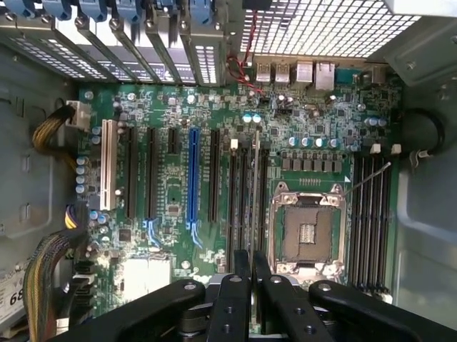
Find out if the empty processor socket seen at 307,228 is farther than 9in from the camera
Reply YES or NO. YES
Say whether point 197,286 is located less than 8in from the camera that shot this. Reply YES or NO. YES
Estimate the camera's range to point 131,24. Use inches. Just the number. 6.5
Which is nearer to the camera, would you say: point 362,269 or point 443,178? point 443,178
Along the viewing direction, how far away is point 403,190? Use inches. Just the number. 11.0
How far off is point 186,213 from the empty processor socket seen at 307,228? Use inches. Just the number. 4.8
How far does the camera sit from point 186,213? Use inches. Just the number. 11.0
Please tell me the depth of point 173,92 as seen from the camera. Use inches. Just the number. 10.9
